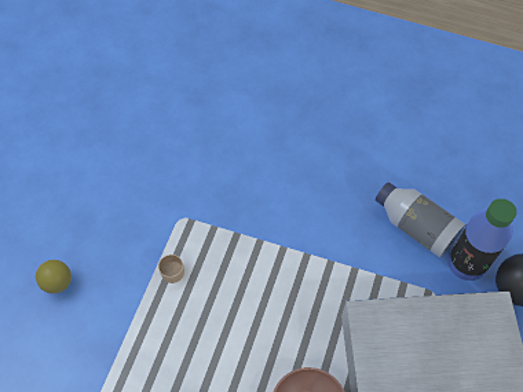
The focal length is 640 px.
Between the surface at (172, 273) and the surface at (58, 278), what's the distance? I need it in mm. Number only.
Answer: 139
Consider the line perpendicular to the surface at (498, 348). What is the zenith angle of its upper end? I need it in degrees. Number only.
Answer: 0
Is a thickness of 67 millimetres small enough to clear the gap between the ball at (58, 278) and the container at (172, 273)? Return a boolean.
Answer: true
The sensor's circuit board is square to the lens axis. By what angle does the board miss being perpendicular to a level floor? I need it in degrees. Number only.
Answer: 59
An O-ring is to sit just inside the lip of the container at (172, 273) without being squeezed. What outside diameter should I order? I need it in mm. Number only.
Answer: 29
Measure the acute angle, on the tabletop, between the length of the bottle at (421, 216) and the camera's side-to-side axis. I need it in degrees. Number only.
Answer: 41
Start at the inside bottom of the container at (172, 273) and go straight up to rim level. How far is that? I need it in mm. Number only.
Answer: 17
